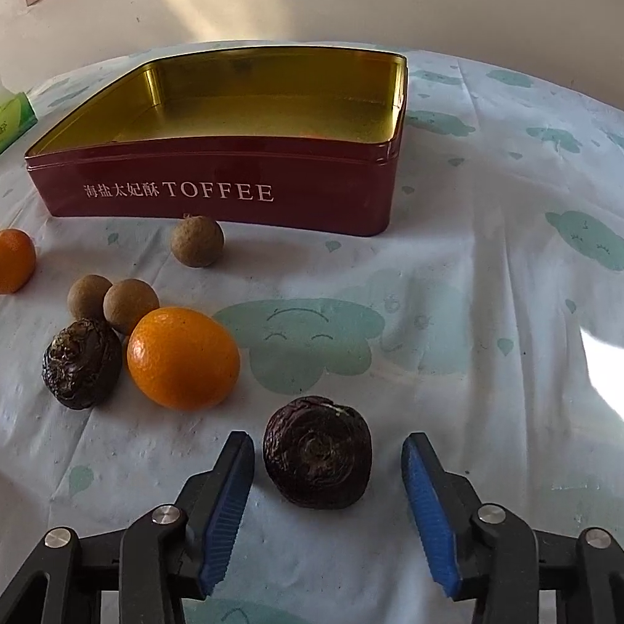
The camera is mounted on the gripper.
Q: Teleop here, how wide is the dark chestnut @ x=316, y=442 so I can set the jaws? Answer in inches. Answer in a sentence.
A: It measures about 1.3 in.
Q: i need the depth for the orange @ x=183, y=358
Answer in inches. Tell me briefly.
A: Approximately 4.5 in.
